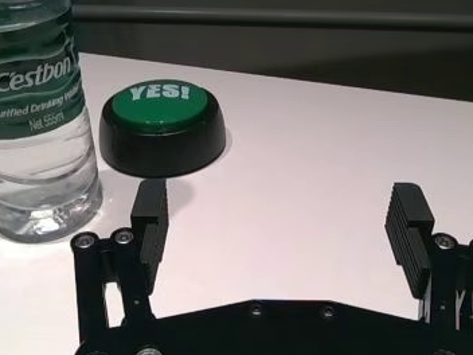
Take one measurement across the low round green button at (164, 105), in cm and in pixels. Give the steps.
Actual span ≈ 5.9 cm
Edges: (112, 105), (206, 105)
Span in pixels = 206 − 112 = 94 px
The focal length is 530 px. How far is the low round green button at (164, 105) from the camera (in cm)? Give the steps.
Distance from the camera = focal length × actual span / span in pixels = 530 × 5.9 / 94 = 33.3 cm
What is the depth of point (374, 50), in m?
0.865
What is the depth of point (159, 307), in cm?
24.3
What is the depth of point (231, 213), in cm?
29.8
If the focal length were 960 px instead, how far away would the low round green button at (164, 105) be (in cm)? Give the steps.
Distance from the camera = focal length × actual span / span in pixels = 960 × 5.9 / 94 = 60.3 cm
